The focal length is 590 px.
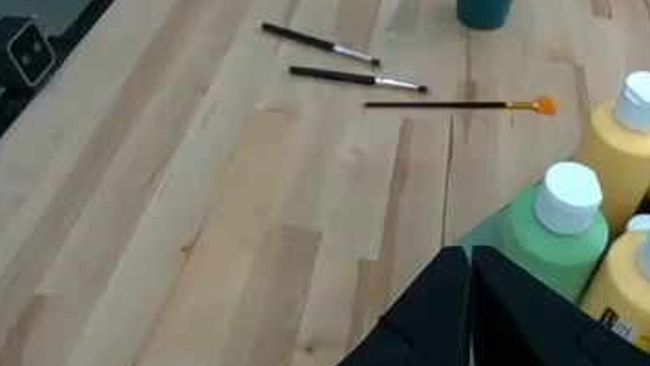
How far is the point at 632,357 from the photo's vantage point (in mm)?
61

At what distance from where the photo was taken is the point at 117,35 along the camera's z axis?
61.3cm

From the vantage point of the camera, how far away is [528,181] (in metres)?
0.47

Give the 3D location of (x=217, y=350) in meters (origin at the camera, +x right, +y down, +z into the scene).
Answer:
(-0.065, 0.105, 0.388)

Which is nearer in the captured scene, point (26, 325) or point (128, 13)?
point (26, 325)

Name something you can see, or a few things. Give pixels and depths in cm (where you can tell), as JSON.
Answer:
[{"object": "translucent green tray", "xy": [494, 232]}, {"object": "table", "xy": [319, 42], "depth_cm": 59.2}]

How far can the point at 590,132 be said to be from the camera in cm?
32.1

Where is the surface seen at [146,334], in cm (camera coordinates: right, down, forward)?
(-11.0, 9.6, 39.9)

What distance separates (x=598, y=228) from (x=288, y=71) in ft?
1.21

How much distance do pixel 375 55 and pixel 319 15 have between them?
0.291ft

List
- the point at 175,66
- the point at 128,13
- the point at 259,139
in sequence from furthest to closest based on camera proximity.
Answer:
1. the point at 128,13
2. the point at 175,66
3. the point at 259,139

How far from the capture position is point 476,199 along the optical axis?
45.9 centimetres

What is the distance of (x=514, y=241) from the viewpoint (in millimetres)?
270

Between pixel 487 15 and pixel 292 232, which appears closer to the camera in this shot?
pixel 292 232

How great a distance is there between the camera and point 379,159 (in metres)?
0.49

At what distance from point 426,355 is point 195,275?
37.6 centimetres

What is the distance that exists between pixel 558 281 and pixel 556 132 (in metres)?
0.27

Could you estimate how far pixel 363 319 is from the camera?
0.40 meters
